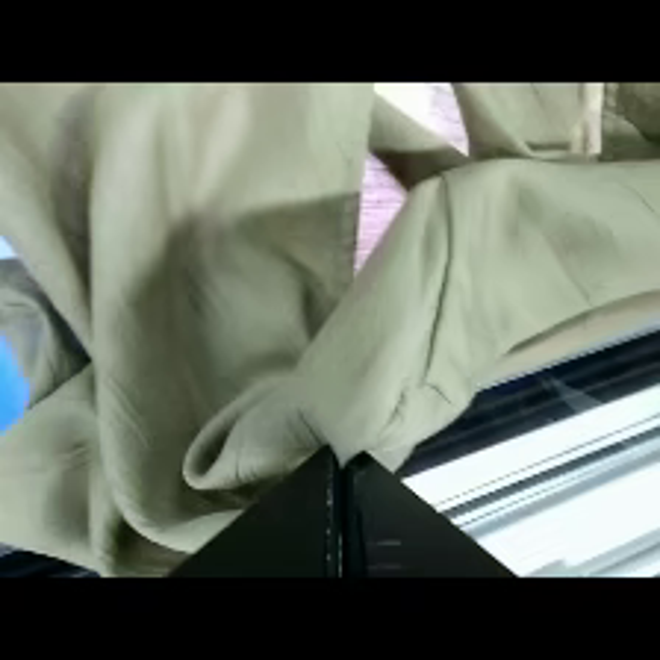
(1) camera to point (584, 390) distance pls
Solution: It's roughly 36 cm from the lens.
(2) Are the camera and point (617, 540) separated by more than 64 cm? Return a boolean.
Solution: False
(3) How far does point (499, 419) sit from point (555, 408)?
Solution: It comes to 3 cm.
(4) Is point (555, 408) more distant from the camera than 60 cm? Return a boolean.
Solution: False
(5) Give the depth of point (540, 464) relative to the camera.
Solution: I'd say 36 cm.
